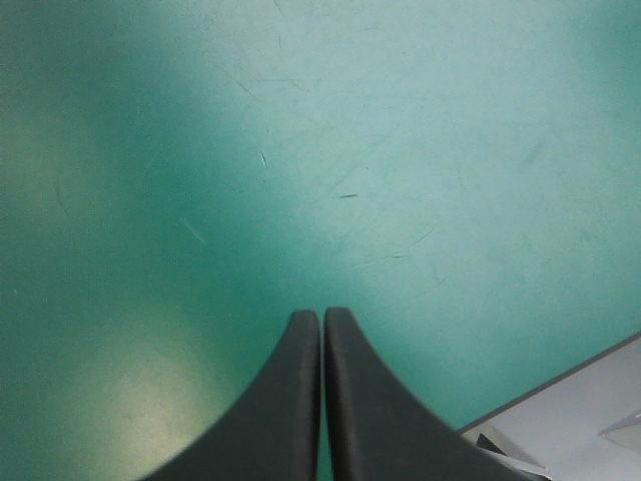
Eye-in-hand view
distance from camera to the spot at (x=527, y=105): 27.1 cm
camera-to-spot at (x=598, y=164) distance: 26.3 cm
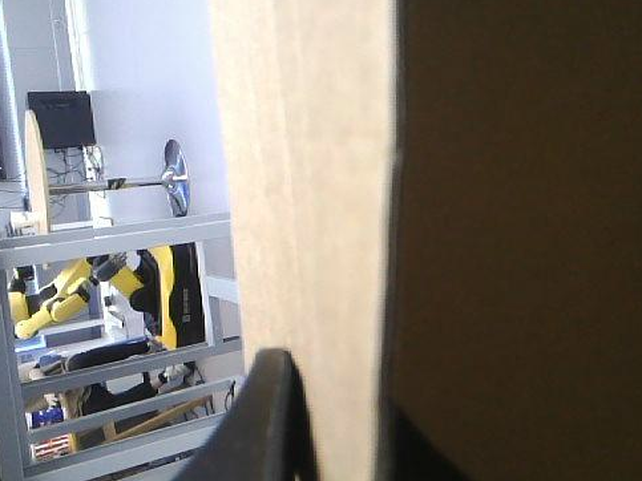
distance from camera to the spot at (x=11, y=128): 388.8 cm
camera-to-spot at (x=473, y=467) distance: 16.1 cm
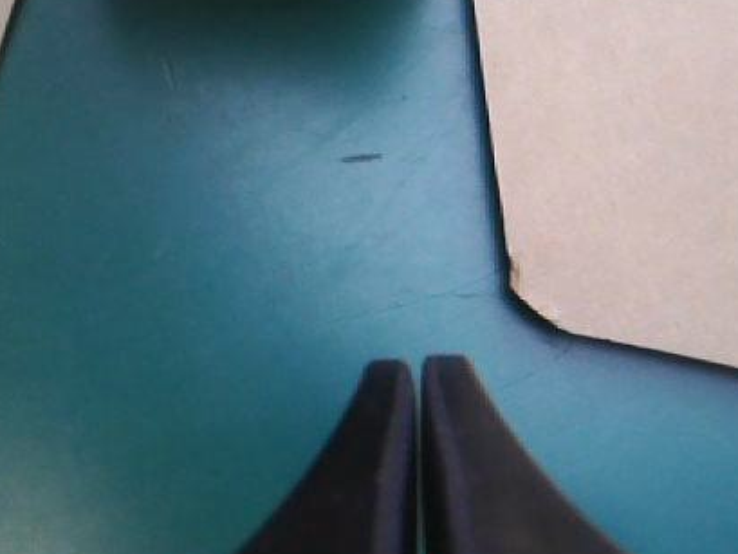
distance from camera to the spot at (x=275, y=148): 21.4 cm
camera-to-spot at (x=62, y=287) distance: 21.1 cm
